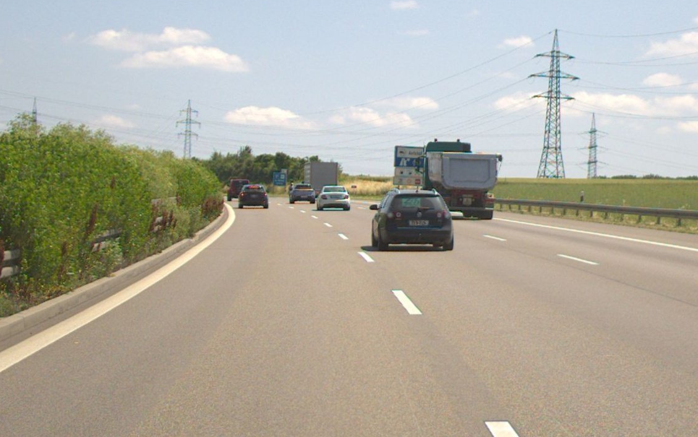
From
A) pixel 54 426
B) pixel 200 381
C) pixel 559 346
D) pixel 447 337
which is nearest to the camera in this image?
pixel 54 426

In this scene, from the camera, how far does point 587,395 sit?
1528 cm

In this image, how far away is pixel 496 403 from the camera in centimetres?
1475

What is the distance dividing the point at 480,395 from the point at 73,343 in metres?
6.08

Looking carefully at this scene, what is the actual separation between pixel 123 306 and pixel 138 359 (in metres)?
7.94

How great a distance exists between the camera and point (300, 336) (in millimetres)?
21299

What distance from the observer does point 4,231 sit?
2241 centimetres

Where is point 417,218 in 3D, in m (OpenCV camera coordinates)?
(1.56, 0.00, 48.43)

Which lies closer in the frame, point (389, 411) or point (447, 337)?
point (389, 411)

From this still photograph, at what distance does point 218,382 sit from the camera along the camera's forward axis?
53.6 feet

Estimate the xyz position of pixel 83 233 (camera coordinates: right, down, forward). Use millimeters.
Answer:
(-3425, 183, 27498)

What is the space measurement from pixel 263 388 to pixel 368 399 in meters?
1.10

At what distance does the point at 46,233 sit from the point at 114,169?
733 cm

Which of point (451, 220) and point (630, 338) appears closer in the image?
point (630, 338)

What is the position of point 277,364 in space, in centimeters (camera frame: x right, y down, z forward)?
(-61, 122, 1788)

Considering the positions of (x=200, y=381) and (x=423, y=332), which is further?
(x=423, y=332)

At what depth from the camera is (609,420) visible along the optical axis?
13.7m

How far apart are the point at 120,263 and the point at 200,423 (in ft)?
63.5

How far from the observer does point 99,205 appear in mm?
29369

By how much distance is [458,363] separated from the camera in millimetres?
18014

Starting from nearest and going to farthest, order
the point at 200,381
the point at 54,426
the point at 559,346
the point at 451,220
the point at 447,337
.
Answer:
the point at 54,426
the point at 200,381
the point at 559,346
the point at 447,337
the point at 451,220

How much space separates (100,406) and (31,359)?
407 centimetres

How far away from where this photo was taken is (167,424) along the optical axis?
44.2 ft
